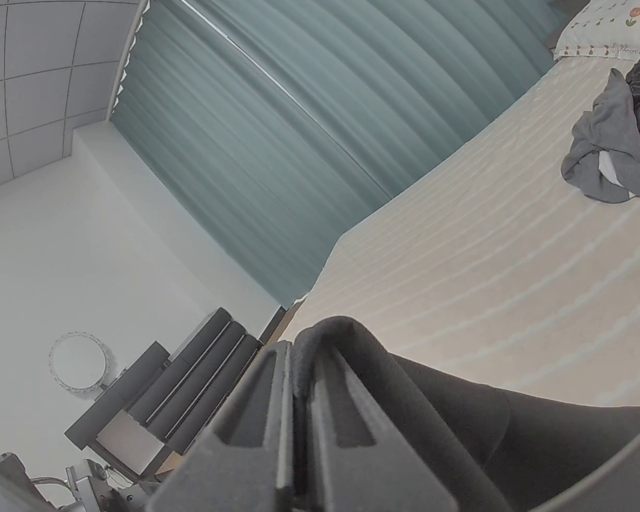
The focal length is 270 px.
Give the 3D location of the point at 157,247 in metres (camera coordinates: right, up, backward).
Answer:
(-1.512, 0.033, -2.281)

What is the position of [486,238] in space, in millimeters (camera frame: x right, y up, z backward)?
(397, 30, -600)

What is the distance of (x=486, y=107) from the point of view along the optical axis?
49.01 inches

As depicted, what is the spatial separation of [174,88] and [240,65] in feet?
2.362

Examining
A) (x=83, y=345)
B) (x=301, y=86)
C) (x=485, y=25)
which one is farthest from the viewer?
(x=83, y=345)

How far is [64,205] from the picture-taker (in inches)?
76.57

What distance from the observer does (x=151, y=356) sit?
6.017 feet

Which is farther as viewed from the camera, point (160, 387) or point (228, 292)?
point (228, 292)

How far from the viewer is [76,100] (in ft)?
5.352

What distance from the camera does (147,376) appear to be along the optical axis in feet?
5.803

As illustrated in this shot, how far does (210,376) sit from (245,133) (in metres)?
1.952

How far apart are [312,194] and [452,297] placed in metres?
1.522

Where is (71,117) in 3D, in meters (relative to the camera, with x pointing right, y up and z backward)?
(-2.392, 1.227, -1.727)

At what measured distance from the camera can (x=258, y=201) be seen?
7.043 ft

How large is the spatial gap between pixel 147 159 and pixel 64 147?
3.218 ft

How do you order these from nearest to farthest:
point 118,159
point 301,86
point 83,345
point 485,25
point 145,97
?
point 485,25 → point 301,86 → point 83,345 → point 145,97 → point 118,159

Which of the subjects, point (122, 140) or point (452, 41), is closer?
point (452, 41)

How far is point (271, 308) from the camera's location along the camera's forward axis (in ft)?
9.044

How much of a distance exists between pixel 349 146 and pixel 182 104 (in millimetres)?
1452

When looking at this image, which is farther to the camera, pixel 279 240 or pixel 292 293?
pixel 292 293

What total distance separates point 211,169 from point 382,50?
1628 millimetres

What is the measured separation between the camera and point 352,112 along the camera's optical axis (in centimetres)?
151.0

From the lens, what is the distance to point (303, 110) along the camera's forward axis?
5.223 feet
